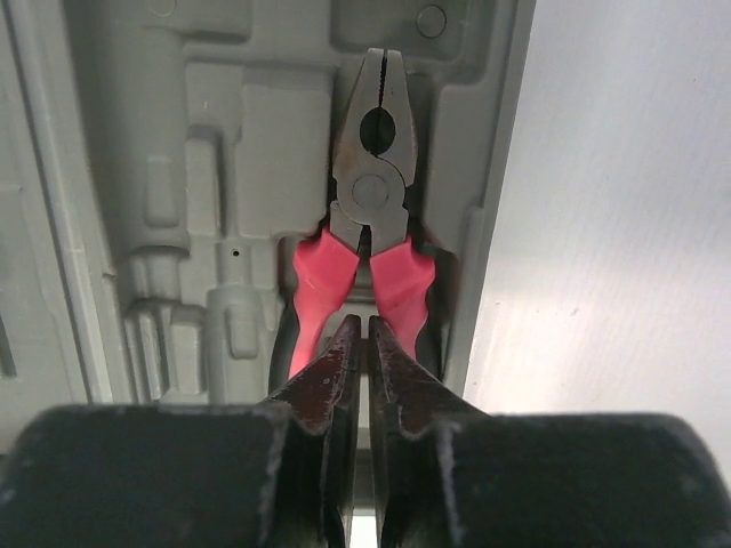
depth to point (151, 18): 0.120 m.
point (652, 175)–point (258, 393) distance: 0.158 m.
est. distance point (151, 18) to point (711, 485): 0.149 m.
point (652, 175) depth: 0.149 m.
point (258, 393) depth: 0.165 m.
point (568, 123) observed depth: 0.141 m.
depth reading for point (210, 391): 0.160 m.
